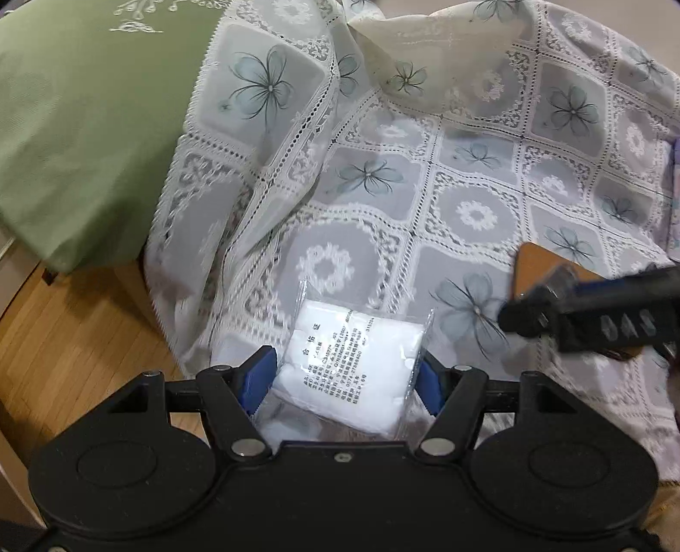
In this picture, how far from the camera is point (128,245)?
169 mm or so.

Estimate how far point (440,391) lies from point (128,245) in the physical scene.
The distance is about 188 mm.

Estimate depth: point (155,157).
Depth: 158 mm.

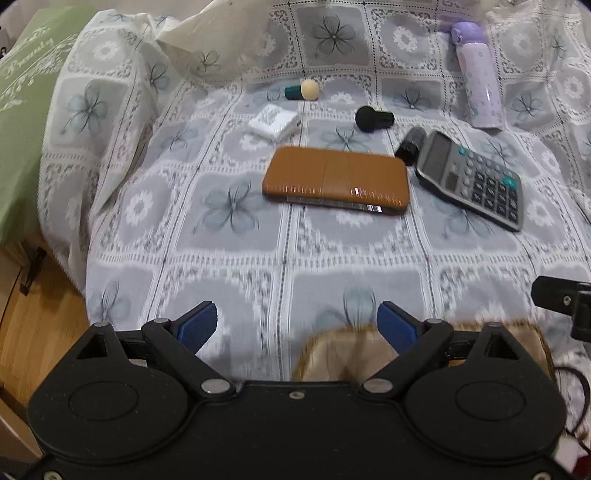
In this picture, how far from the camera is point (263,116)?
347 mm or so.

Estimate how far point (313,49) lies from point (205,294) in the physical scene.
The distance is about 405 mm.

Estimate depth: point (423,183).
Depth: 279 mm.

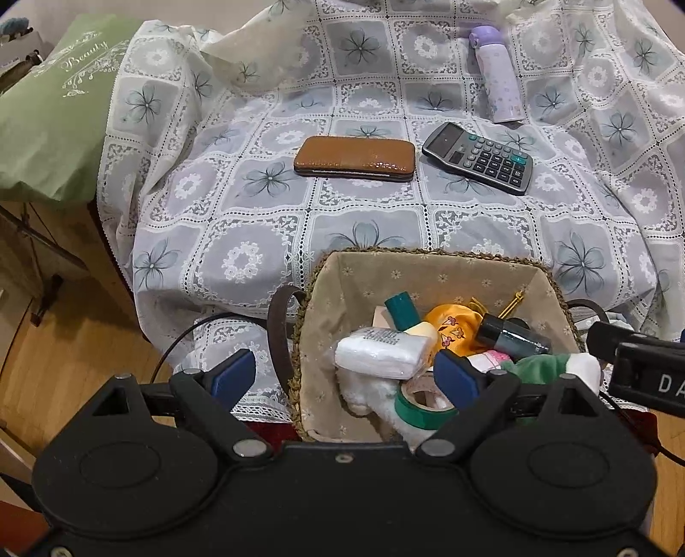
In this picture, how far from the camera is point (537,95)?
452 mm or so.

Estimate how far point (237,232) lies from point (537,95) in the physical scene.
The distance is about 582 mm.

Estimate depth: point (237,232).
Depth: 330 mm.

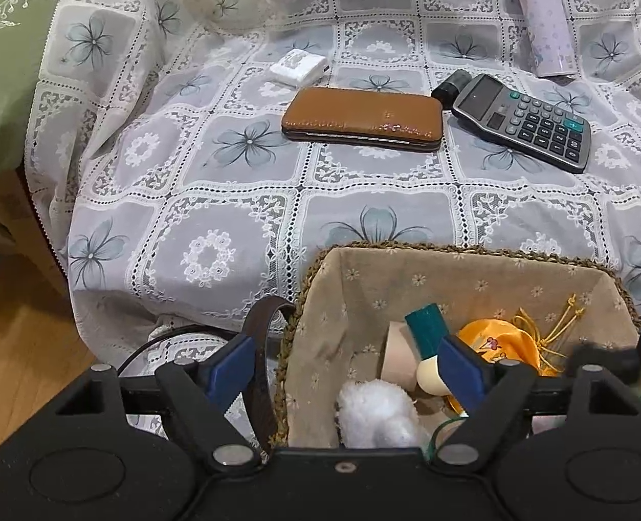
In this picture, how far from the camera is point (476,424)?
68 mm or so.

Estimate how far point (248,86) lies from point (600,322) in the physical scene.
The distance is about 451 mm.

Estimate depth: point (600,322).
Depth: 227 mm.

